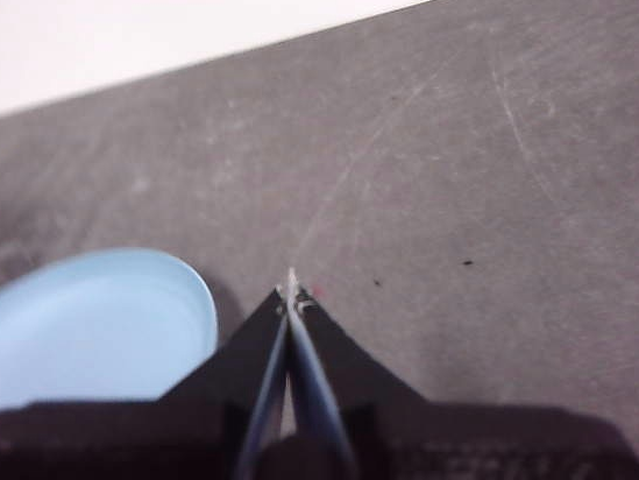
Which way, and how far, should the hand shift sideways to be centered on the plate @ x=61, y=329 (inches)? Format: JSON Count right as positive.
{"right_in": -5.7}

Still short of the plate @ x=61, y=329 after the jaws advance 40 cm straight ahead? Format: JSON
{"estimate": false}

